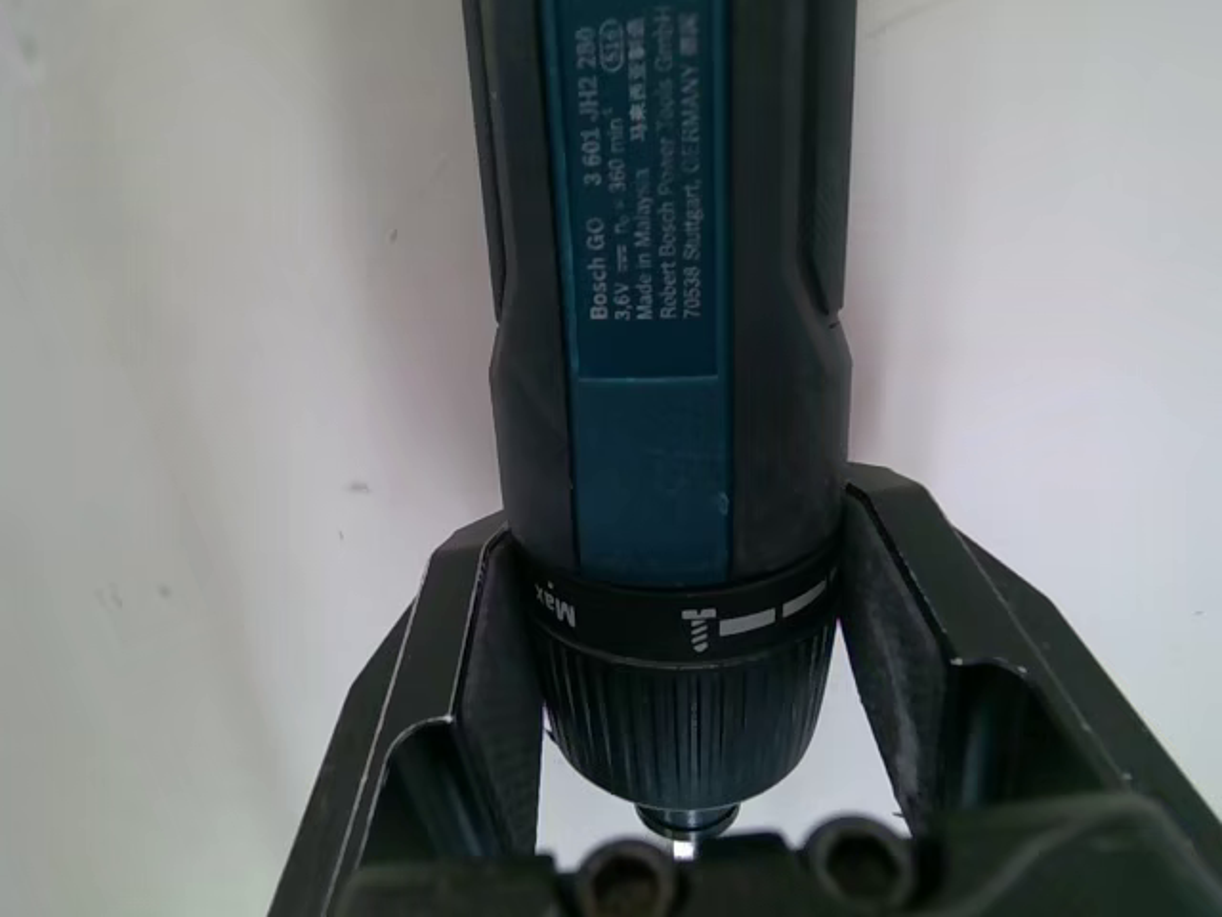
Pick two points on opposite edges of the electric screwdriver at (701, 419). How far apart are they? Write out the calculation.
Actual span: about 3.5 cm
Edge pixels: (495, 419), (846, 419)
Span in pixels = 846 - 495 = 351 px
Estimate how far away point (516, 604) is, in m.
0.082
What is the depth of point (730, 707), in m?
0.081
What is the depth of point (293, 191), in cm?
10.6
